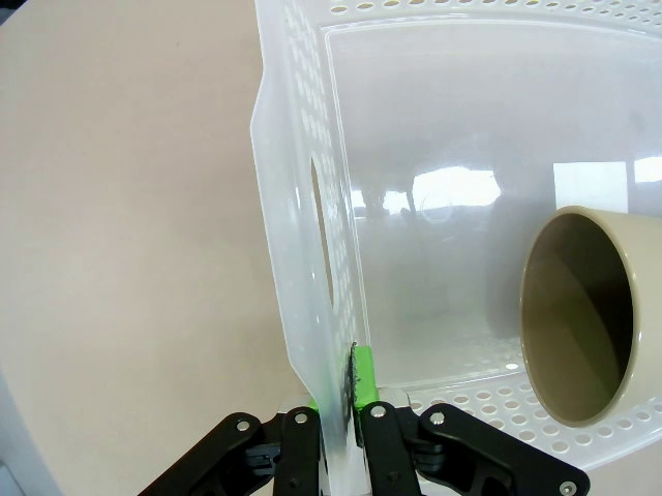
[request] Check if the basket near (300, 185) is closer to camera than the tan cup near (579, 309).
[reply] Yes
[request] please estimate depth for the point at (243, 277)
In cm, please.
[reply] Somewhere near 21 centimeters.
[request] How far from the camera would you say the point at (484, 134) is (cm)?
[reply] I'd say 17 centimeters.
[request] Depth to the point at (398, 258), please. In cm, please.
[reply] About 19 centimeters from the camera.
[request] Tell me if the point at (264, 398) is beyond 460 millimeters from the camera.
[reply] No
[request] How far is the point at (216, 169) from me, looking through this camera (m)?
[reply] Estimated at 0.20 meters.
